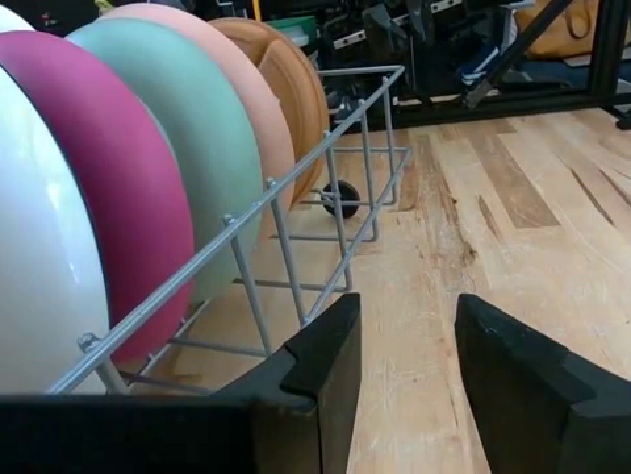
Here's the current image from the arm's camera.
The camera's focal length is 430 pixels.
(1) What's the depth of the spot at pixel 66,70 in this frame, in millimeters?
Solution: 201 mm
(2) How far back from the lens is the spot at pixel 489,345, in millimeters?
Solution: 77 mm
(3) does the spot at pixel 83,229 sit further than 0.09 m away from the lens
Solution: yes
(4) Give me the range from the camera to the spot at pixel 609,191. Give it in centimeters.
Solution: 43.4 cm
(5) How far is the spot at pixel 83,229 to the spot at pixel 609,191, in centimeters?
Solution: 49.2 cm
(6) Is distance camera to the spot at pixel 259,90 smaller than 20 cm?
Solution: no
